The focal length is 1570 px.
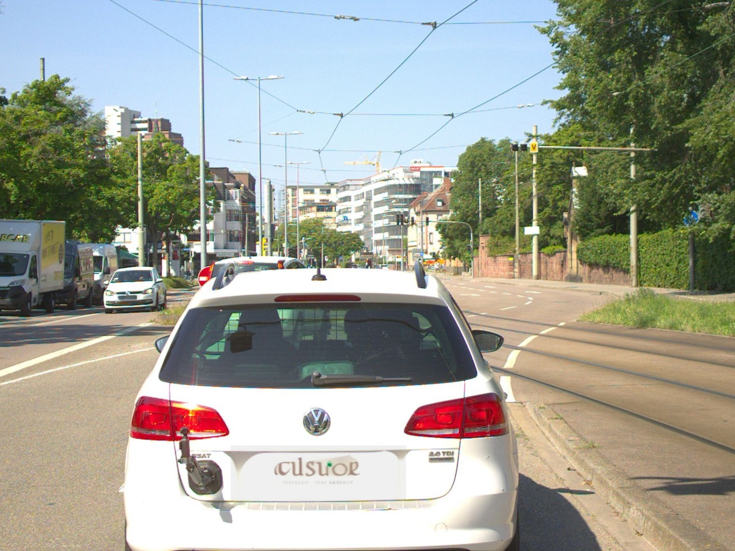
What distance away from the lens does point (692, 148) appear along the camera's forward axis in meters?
54.5

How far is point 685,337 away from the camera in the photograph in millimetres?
28855

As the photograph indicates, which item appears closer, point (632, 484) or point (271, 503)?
point (271, 503)

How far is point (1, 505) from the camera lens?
9852 mm

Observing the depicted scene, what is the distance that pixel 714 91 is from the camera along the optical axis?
49.8m

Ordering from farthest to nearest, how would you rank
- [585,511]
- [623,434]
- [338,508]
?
[623,434] > [585,511] > [338,508]

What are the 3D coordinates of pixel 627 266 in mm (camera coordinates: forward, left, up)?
(79939, -13191, 484)

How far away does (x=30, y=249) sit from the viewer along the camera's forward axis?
51492 millimetres

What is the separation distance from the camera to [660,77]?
169 ft

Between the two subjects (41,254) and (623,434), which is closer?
(623,434)

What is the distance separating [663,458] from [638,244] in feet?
211

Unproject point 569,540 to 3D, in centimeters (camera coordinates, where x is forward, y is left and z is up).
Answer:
(860, -110, -144)

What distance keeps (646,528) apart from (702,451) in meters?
3.22

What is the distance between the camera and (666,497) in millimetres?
9433

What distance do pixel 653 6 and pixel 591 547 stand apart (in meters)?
42.8

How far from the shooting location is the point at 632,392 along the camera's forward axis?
56.4ft

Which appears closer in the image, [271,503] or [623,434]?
[271,503]

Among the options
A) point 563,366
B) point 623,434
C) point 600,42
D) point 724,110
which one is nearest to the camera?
point 623,434

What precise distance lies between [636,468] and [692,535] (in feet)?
8.75

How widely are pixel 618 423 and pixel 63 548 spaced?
674 centimetres

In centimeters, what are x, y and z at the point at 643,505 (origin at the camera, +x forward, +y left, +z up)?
(906, -158, -131)

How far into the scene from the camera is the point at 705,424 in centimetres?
1368

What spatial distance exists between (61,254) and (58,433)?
39.4m
